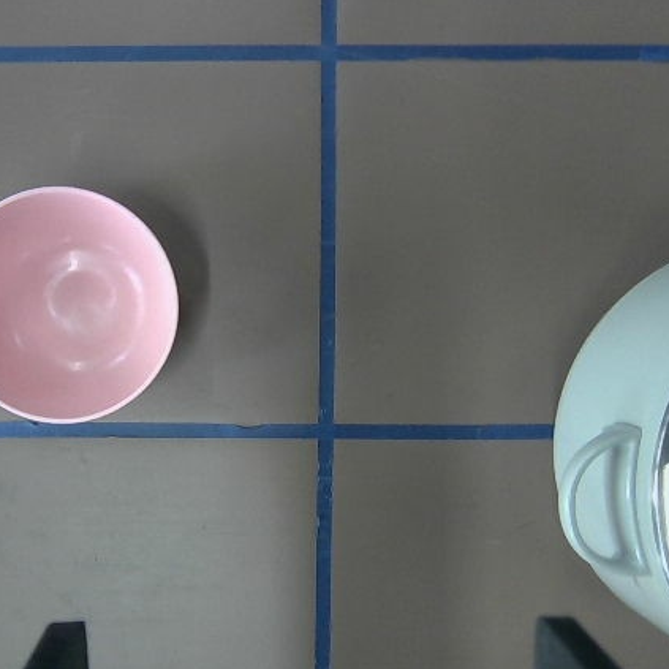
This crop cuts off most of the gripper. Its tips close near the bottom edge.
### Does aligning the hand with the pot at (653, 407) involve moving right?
Yes

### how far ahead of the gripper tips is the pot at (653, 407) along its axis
About 187 millimeters along the axis.

